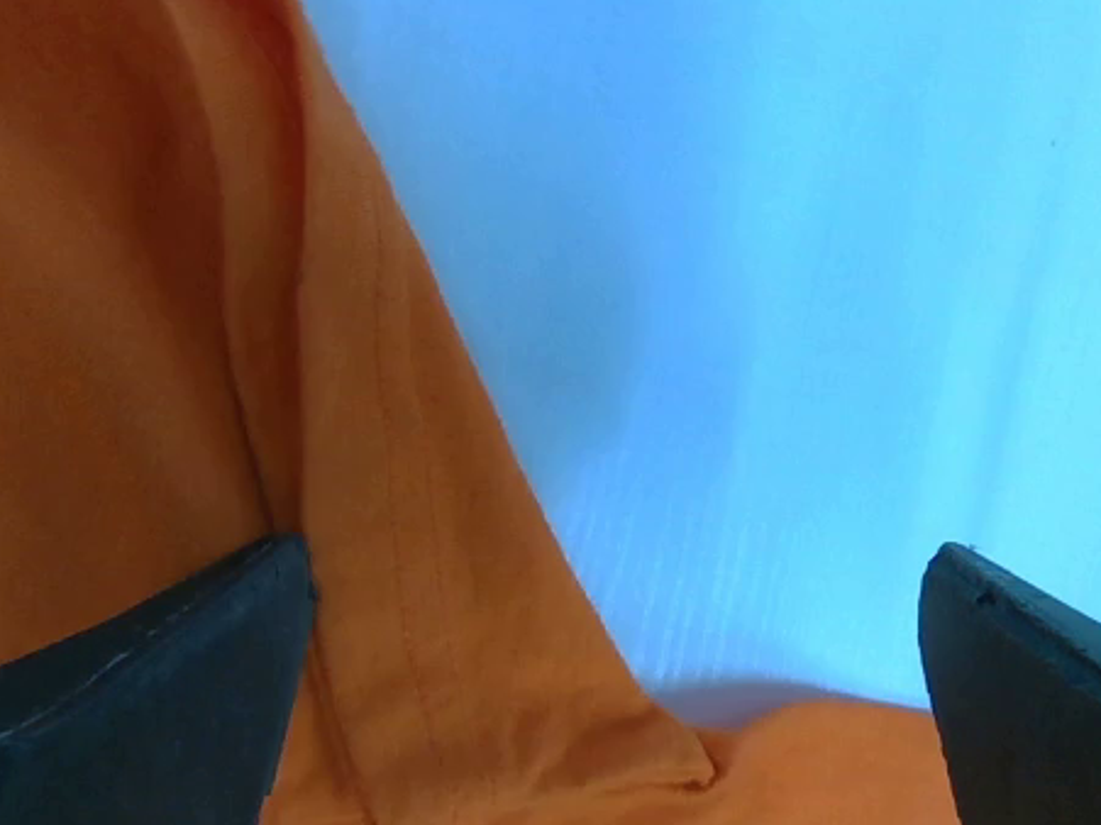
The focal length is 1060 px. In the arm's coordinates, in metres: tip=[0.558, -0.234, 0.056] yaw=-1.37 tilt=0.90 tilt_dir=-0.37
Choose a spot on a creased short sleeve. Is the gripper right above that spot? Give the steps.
Creased short sleeve: at (384, 482)
Spot straight below the gripper: (516, 535)
Gap right in the picture: about -0.022 m
Gap up in the picture: about 0.012 m
Picture right, in the arm's axes = (cos(yaw), sin(yaw)) = (cos(-1.37), sin(-1.37)) = (0.199, -0.980)
Picture up, in the arm's axes = (-sin(yaw), cos(yaw)) = (0.980, 0.199)
Move = gap right * picture right + gap up * picture up = -0.022 * (0.199, -0.980) + 0.012 * (0.980, 0.199) = (0.007, 0.024) m
New position = tip + move = (0.558, -0.234) + (0.007, 0.024) = (0.565, -0.210) m
Distance to move = sqrt(0.007^2 + 0.024^2) = 0.025 m
Lined up (within 0.02 m)? 0.025 >= 0.02, so no
